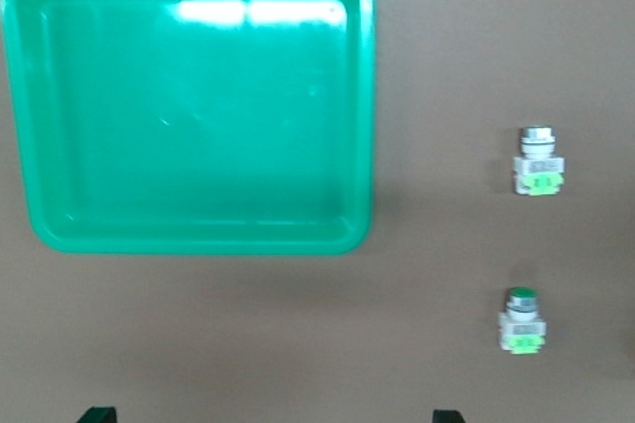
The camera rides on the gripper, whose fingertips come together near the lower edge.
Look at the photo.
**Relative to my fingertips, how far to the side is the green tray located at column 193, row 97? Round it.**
left: 10 cm

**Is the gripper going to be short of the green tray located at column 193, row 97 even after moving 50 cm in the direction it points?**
no

